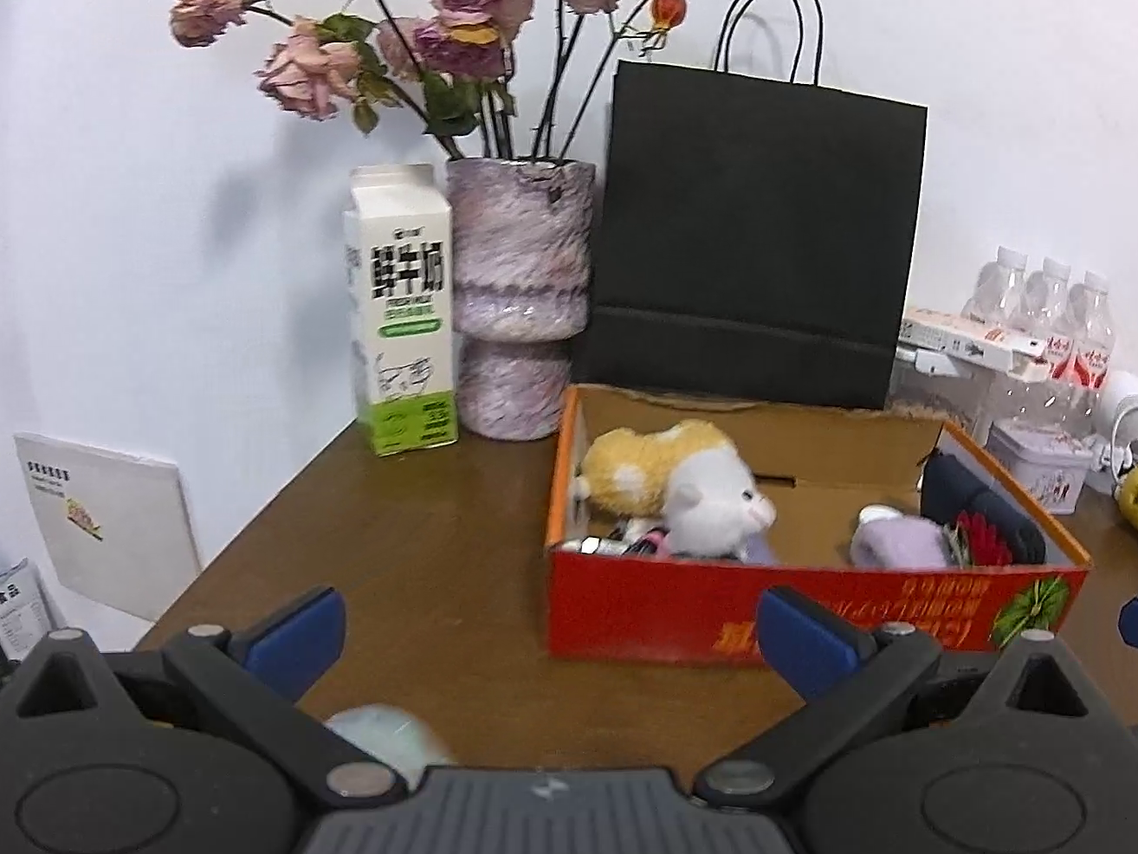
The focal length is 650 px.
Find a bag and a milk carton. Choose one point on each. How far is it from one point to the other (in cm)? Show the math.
Bag: at (754, 236), depth ≈ 47.2 cm
Milk carton: at (398, 220), depth ≈ 46.4 cm
Difference across the image ≈ 27.5 cm
Depth difference = 47.2 - 46.4 = 0.8 cm
Distance = √(difference across the image² + depth difference²) = √(27.5² + 0.8²) = 27.5 cm
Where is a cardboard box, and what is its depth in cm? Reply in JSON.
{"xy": [677, 611], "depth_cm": 30.4}
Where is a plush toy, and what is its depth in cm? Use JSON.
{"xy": [716, 509], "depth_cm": 35.2}
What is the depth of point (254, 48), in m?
0.56
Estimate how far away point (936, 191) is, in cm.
52.1
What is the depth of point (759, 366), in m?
0.51
